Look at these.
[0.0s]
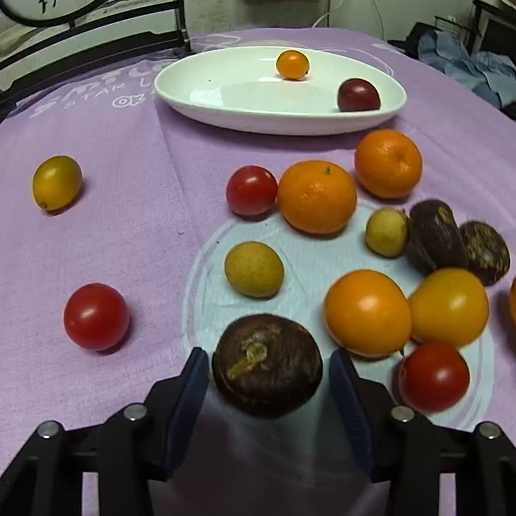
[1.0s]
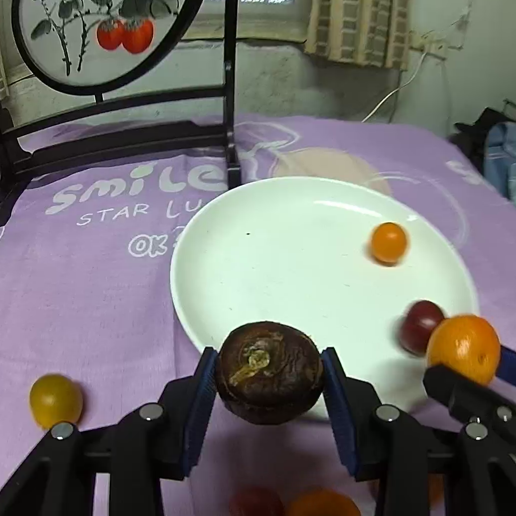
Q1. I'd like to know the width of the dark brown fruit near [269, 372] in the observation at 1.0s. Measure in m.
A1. 0.038

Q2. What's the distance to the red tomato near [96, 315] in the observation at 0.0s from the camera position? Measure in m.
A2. 0.111

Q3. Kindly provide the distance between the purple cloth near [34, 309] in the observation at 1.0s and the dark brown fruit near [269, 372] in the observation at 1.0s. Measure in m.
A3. 0.240

